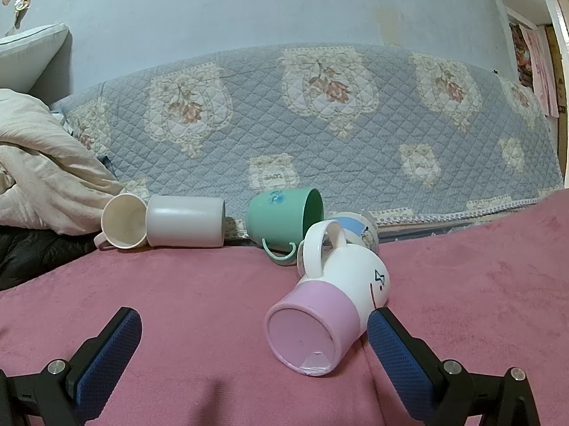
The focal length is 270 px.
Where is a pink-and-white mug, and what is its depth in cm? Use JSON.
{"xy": [325, 311], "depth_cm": 16.3}
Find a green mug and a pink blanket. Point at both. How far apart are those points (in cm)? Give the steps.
Green mug: at (281, 217), depth ≈ 33.8 cm
Pink blanket: at (211, 373), depth ≈ 18.2 cm
Gap in the image plane ≈ 14.1 cm
Depth gap = 33.8 - 18.2 = 15.6 cm
Distance = √(gap in the image plane² + depth gap²) = √(14.1² + 15.6²) = 21.0 cm
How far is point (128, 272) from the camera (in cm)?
31.7
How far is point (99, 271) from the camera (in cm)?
31.7
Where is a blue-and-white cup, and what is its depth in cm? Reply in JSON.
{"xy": [361, 231], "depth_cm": 28.4}
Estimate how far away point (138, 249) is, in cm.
38.4
